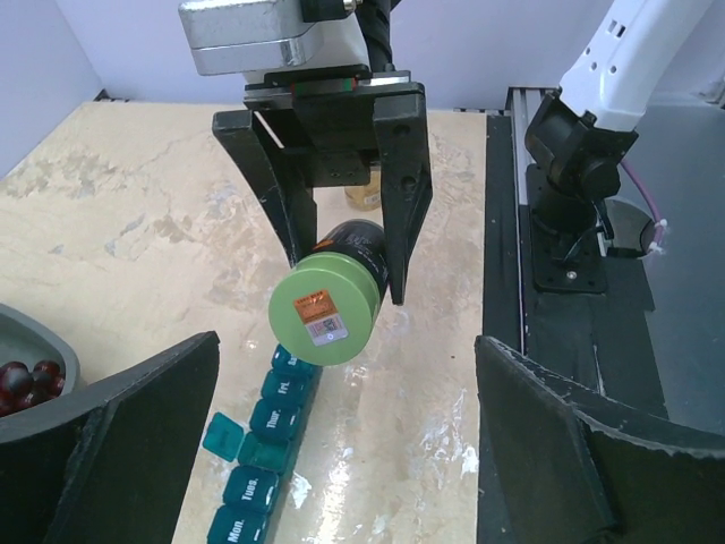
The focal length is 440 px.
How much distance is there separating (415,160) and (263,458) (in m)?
0.27

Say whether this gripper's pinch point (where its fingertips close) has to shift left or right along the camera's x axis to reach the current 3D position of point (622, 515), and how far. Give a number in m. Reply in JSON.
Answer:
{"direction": "right", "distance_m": 0.046}

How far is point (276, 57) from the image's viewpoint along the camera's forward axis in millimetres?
151

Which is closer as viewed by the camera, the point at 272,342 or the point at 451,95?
the point at 272,342

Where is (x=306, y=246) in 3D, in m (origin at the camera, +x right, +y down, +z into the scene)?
(-0.038, -0.017, 0.266)

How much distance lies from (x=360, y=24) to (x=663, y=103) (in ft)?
1.98

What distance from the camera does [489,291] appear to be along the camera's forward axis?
1.517 ft

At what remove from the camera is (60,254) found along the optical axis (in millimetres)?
543

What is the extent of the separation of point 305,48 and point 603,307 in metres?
0.39

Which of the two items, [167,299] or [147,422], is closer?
[147,422]

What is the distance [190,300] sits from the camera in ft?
1.58

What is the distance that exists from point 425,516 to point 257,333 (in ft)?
0.76

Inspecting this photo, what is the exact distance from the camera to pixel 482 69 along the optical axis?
678 mm

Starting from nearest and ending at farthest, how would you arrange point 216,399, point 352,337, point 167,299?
point 352,337 < point 216,399 < point 167,299

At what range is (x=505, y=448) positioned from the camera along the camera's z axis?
117 mm

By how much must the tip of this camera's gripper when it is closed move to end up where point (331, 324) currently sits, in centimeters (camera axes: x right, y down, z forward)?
(-0.9, -0.2, 5.4)

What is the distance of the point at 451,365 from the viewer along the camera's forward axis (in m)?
0.41

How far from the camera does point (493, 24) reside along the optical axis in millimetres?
625

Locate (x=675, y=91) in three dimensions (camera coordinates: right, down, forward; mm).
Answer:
(449, -270, 640)

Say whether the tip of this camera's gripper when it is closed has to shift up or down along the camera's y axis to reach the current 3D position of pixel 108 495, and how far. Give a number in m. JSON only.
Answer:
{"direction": "down", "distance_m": 0.018}

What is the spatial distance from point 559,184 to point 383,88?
27.9 centimetres

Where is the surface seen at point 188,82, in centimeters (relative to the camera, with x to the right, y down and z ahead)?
(-32.3, -34.5, 78.1)

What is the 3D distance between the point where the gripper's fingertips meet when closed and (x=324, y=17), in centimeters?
11.4

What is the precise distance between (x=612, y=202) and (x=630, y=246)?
0.07 m

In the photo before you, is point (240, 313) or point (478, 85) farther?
point (478, 85)

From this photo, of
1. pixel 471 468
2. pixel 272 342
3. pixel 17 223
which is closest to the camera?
pixel 471 468

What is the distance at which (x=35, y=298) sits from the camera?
0.50 metres
